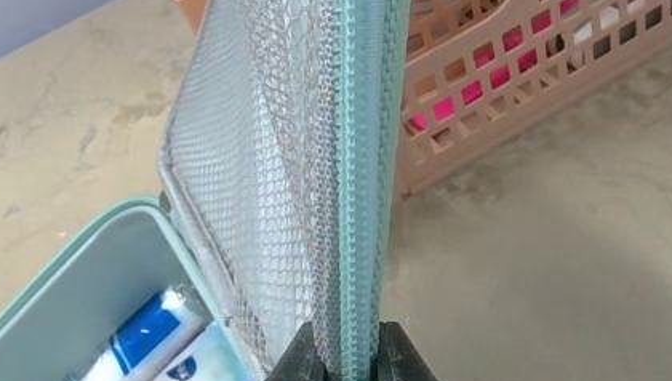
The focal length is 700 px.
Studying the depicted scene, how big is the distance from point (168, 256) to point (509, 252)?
189 millimetres

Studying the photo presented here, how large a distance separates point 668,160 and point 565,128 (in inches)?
2.76

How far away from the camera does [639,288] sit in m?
0.35

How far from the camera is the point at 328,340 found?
112 mm

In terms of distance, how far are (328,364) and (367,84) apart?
45mm

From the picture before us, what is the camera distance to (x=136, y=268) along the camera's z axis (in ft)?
1.16

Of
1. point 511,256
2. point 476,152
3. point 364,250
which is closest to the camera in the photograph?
point 364,250

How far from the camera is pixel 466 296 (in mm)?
383

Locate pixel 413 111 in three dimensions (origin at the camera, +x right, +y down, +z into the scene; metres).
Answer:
(0.047, -0.047, 0.425)

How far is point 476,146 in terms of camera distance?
45.6 centimetres

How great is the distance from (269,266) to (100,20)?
0.73 metres

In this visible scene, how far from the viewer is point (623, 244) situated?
0.37 m

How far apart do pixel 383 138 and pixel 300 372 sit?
3.8cm

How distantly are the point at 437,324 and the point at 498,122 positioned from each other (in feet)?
0.48

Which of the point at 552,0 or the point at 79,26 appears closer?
the point at 552,0

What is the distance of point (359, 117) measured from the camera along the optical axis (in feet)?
0.33

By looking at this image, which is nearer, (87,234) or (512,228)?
(87,234)

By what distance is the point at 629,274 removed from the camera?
358mm

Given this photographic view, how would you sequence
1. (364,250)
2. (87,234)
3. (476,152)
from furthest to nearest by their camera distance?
(476,152) → (87,234) → (364,250)

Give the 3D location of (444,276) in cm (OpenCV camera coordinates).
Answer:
(6.3, 5.0, 40.0)

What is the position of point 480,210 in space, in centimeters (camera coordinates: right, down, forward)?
(8.9, 1.3, 42.7)

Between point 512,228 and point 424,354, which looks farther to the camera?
point 512,228

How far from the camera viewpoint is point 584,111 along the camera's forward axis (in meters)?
0.46
